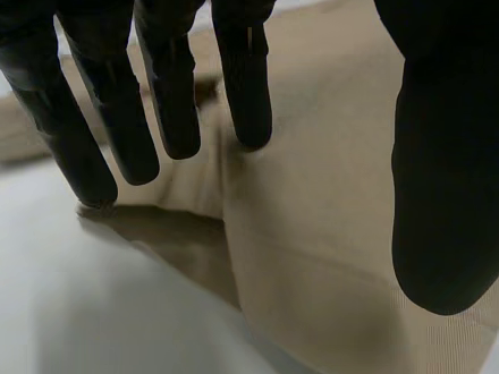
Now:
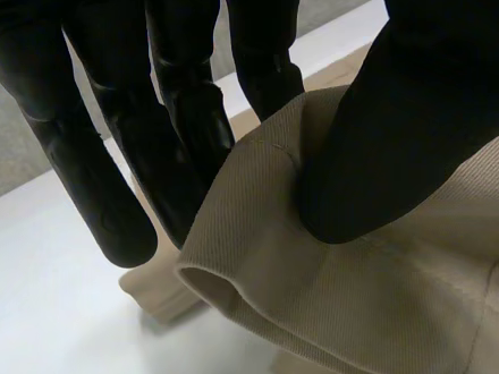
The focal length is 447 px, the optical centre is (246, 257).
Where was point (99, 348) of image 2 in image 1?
out of view
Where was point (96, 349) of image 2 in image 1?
out of view
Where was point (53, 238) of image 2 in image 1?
out of view
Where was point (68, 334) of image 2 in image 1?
out of view
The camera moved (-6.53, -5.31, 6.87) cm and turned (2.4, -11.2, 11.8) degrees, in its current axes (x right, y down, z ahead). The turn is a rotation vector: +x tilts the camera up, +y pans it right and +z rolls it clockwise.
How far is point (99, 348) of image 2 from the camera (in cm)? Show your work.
Same point in image 1: out of view, so can't triangulate
Depth: about 26.5 cm
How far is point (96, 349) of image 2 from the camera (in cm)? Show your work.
Same point in image 1: out of view, so can't triangulate
Depth: about 26.5 cm
